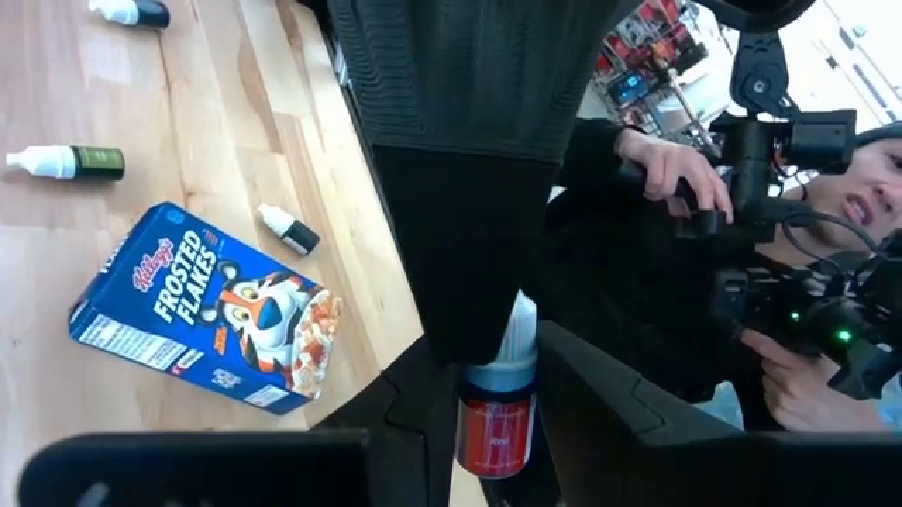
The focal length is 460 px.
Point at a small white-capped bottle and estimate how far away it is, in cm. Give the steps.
Location: (283, 224)
Opposite edges: (259, 206), (313, 247)
Apparent size = sqrt((313 - 259)^2 + (247 - 206)^2) = 68 px
Actual size ≈ 4.8 cm
Distance = focal length * actual size / apparent size = 460 * 4.8 / 68 = 32.5 cm
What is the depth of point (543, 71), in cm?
5.9
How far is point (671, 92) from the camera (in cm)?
354.1
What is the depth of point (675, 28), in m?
3.46
